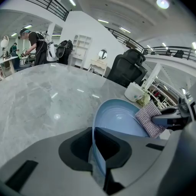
Question: From the camera, how far is the plate near column 120, row 123 (cm)? Digits only.
Answer: 16.1

Question: The point at column 72, row 54 is how far from the plate near column 120, row 123 (cm)? Digits only.
Answer: 372.3

Question: Depth of the point at column 108, row 50 from the viewer (cm)? Digits only.
Answer: 262.0

